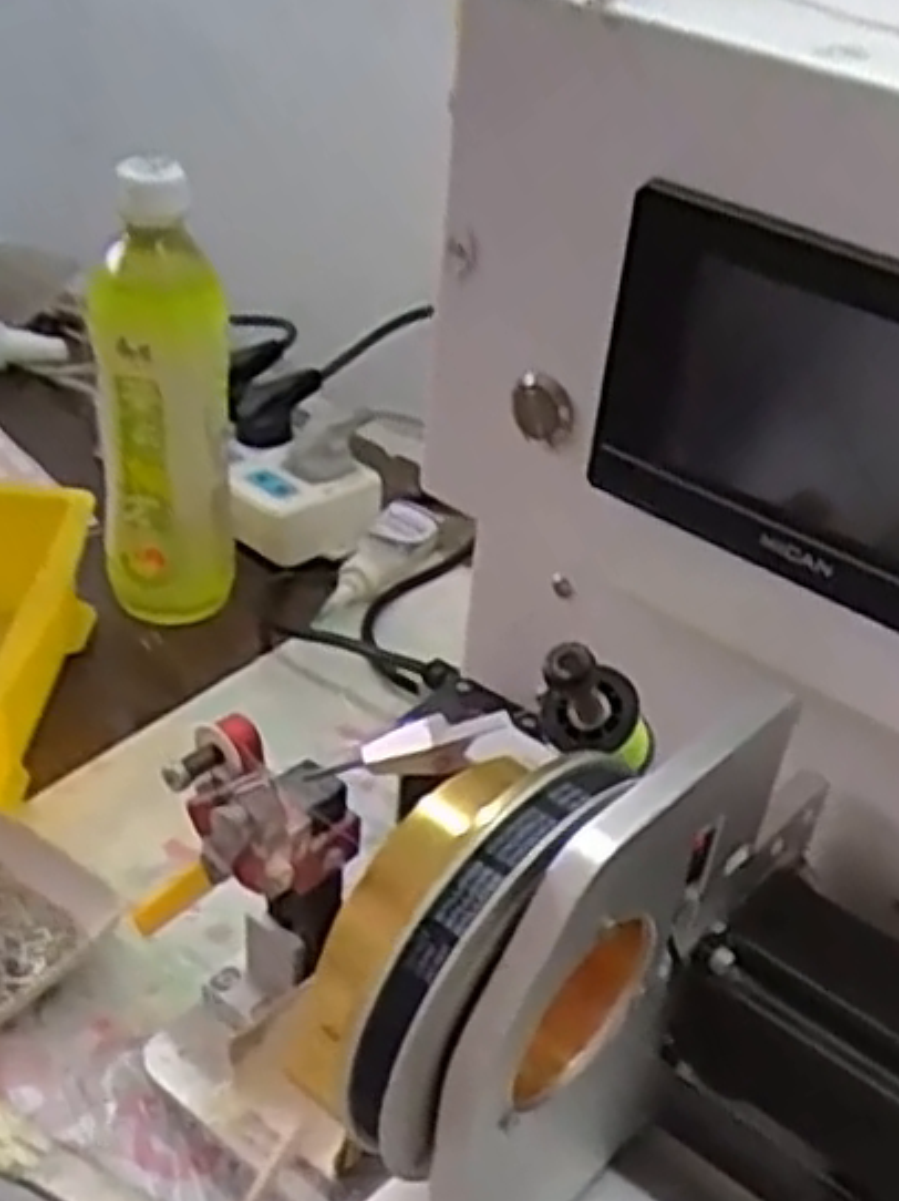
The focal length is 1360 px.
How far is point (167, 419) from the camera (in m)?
0.645
